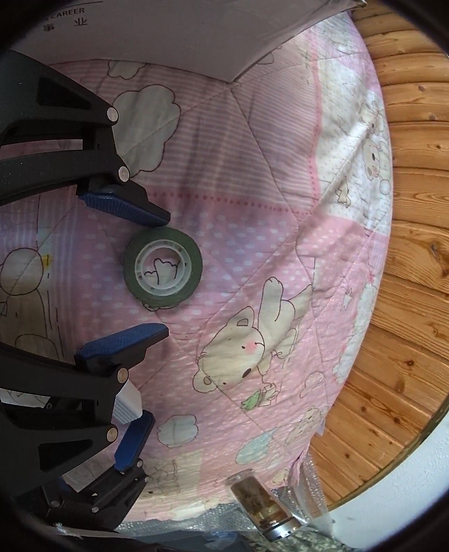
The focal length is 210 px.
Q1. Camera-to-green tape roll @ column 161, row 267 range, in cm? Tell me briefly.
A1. Somewhere near 12.5 cm.

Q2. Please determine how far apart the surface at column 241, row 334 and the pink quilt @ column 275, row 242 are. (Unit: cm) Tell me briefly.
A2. 7.8 cm

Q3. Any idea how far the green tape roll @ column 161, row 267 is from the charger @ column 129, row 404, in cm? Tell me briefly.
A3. Around 9.2 cm.

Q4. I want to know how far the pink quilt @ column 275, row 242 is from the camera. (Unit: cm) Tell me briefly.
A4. Roughly 15.8 cm.

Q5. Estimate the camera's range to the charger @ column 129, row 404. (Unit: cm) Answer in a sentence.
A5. It's roughly 10.9 cm from the lens.

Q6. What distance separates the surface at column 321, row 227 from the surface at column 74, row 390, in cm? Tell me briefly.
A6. roughly 20.7 cm

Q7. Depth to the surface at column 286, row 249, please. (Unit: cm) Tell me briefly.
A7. About 16.4 cm.

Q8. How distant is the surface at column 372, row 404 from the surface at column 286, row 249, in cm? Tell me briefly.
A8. Somewhere around 36.7 cm.

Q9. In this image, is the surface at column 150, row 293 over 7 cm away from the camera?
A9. yes

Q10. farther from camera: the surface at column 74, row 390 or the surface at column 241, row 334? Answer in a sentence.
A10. The surface at column 241, row 334 is more distant.

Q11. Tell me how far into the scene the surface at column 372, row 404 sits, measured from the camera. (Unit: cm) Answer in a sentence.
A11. The surface at column 372, row 404 sits about 26.5 cm away.

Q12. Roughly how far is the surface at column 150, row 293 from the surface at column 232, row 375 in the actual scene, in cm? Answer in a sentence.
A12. It's about 10.9 cm.

